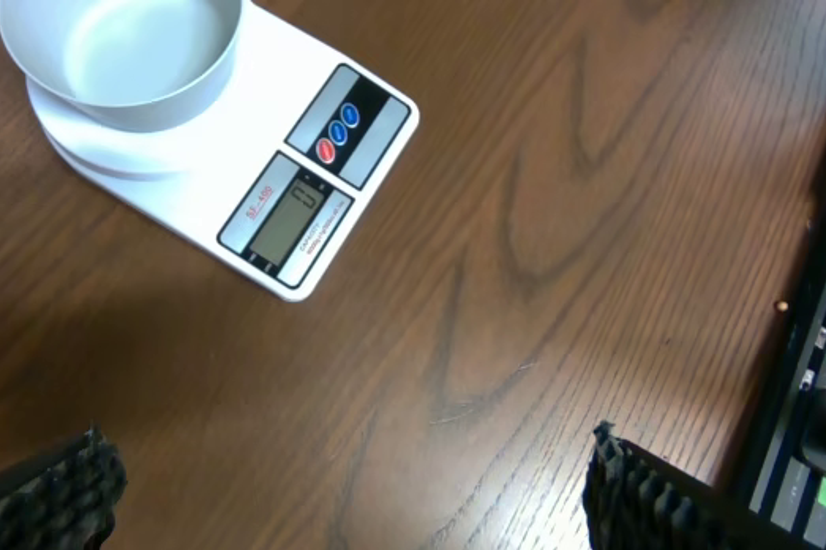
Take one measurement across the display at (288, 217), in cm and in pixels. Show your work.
True size ≈ 5.2 cm
Opposite edges: (264, 256), (310, 185)
Size in pixels = √((310 - 264)² + (256 - 185)²) = 85 px
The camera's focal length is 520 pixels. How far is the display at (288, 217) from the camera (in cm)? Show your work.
Distance = focal length · true size / size in pixels = 520 · 5.2 / 85 = 31.8 cm
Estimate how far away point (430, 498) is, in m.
0.288
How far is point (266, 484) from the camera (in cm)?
28.4
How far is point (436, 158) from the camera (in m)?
0.338
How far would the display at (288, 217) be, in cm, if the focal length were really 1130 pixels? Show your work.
Distance = focal length · true size / size in pixels = 1130 · 5.2 / 85 = 69.1 cm
